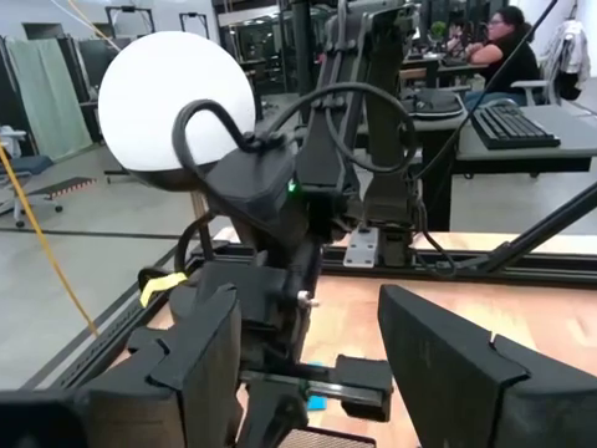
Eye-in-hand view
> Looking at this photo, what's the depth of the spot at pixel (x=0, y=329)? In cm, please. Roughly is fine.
209
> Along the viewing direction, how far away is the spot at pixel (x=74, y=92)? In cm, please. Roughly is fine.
530
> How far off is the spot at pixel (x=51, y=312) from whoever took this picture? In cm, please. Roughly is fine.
220
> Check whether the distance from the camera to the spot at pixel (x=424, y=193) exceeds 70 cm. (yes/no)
yes
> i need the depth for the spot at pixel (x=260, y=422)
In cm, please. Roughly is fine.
25
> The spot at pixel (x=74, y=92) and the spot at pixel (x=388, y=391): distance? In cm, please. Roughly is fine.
624
